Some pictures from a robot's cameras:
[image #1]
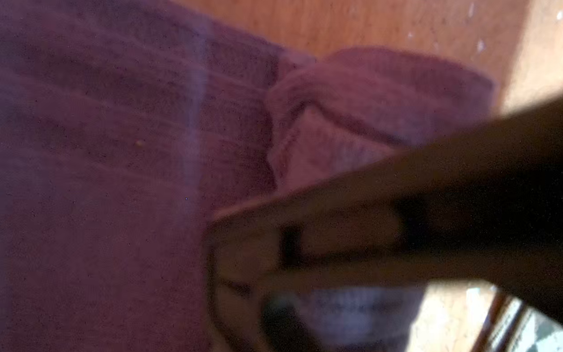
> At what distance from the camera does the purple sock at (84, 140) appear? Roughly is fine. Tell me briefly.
7 cm or so.
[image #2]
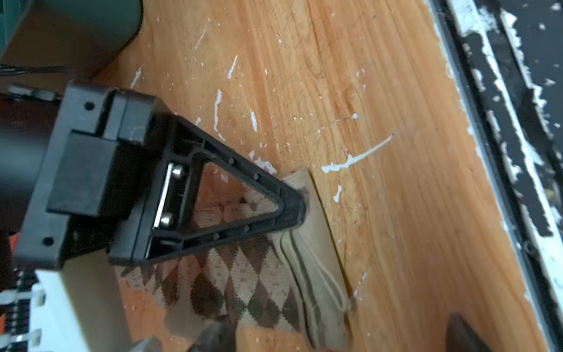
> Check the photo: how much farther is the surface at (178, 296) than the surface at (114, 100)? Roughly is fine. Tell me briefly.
It's 14 cm farther away.
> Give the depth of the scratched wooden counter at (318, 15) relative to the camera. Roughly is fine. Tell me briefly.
Close to 19 cm.
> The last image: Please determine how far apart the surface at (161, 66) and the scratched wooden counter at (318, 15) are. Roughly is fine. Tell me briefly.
roughly 19 cm
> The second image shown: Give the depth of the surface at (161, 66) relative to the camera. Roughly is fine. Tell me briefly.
Maybe 32 cm.
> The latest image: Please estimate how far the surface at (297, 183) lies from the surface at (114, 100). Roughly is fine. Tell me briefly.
I'd say 11 cm.
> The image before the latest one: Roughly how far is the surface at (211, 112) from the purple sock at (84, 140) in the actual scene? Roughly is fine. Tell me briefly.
Just about 3 cm.
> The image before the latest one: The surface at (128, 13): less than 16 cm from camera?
Yes
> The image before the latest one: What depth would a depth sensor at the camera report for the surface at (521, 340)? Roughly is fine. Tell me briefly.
Looks like 12 cm.
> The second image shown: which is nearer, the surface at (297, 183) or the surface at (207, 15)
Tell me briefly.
Closer: the surface at (297, 183)
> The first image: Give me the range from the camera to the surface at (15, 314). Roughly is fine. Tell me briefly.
8 cm or so.
